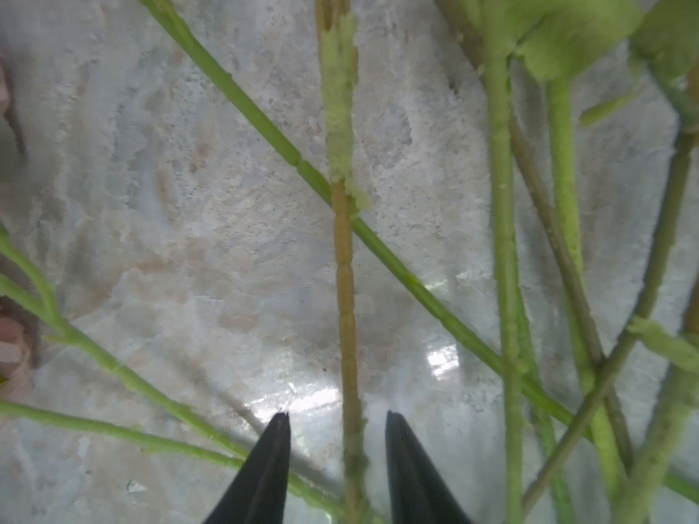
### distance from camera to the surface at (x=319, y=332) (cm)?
11.7 cm

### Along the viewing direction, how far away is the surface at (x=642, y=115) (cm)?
10.2 cm

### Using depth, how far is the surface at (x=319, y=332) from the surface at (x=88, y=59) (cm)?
13.0 cm

